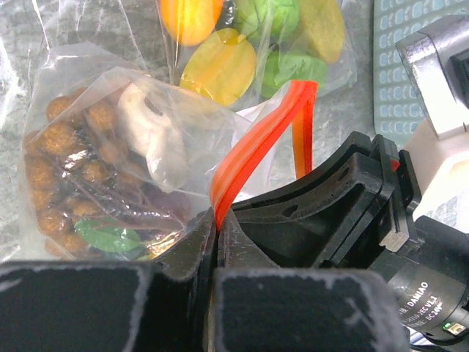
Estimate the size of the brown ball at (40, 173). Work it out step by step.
Real span ≈ 3.0 cm
Edges: (39, 157), (41, 189)
Span in the image = √((41 - 39)² + (189 - 157)²) = 32 px
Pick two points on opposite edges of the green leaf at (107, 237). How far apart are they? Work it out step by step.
Real span ≈ 2.3 cm
Edges: (104, 251), (110, 227)
Span in the image = √((110 - 104)² + (251 - 227)²) = 25 px
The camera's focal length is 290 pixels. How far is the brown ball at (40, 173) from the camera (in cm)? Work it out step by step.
Depth = focal length · real span / span in the image = 290 · 3.0 / 32 = 27.2 cm
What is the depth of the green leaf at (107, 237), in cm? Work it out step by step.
Depth = focal length · real span / span in the image = 290 · 2.3 / 25 = 26.7 cm
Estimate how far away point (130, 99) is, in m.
0.266
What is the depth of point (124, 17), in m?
0.274
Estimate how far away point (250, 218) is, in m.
0.163
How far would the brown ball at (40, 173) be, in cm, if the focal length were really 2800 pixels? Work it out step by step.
Depth = focal length · real span / span in the image = 2800 · 3.0 / 32 = 262.5 cm
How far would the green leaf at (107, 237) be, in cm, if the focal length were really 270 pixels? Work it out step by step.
Depth = focal length · real span / span in the image = 270 · 2.3 / 25 = 24.8 cm
